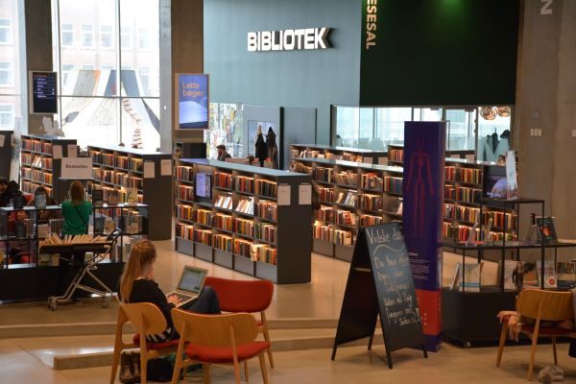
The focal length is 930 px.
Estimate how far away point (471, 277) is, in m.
9.22
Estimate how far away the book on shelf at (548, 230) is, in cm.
953.9
